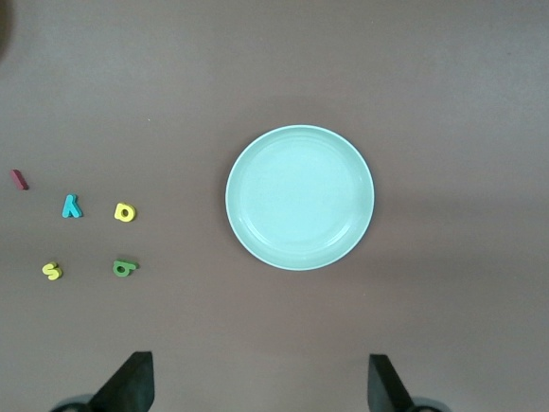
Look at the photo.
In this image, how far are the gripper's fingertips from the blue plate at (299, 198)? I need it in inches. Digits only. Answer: 14.3
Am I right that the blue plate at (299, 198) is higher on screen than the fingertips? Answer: yes
